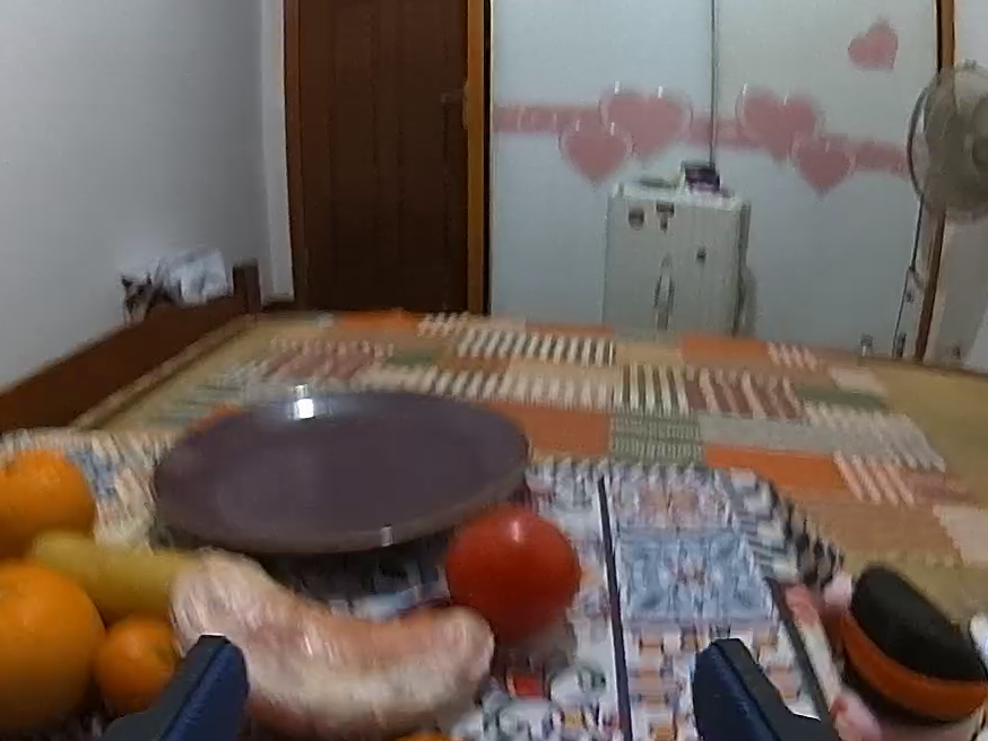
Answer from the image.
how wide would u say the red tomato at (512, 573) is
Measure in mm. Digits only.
47
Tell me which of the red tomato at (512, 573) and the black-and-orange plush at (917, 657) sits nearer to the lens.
red tomato
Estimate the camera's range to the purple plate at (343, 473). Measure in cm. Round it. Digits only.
37
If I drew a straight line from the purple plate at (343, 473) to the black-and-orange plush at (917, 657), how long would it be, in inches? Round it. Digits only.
14
